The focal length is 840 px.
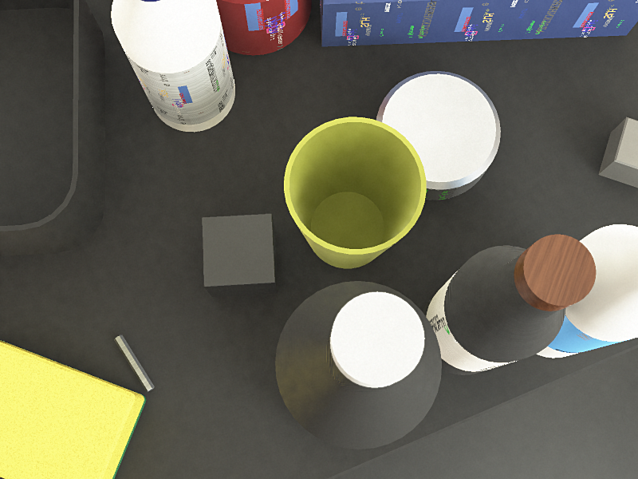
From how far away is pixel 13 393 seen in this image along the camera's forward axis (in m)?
0.523

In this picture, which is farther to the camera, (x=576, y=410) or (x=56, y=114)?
(x=576, y=410)

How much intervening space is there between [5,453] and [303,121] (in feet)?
0.968

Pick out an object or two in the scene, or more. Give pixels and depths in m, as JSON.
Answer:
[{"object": "can", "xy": [445, 128], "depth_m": 0.567}]

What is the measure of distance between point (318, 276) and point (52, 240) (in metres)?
0.178

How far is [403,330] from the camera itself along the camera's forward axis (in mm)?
271

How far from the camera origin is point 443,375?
566 millimetres

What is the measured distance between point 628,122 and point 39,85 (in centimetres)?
41.4

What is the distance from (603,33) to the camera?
2.020ft

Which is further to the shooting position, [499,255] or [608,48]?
[608,48]

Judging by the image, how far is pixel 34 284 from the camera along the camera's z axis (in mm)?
577

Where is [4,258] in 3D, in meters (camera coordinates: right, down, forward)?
(-0.217, 0.013, 0.581)

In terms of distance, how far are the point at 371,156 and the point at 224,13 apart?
137 millimetres

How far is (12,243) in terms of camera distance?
54.7 centimetres

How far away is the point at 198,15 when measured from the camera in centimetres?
47.6

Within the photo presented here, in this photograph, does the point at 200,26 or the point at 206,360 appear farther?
the point at 206,360

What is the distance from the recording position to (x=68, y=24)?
616 millimetres

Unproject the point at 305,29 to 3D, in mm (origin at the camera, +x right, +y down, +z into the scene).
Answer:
(-10, -154, 619)
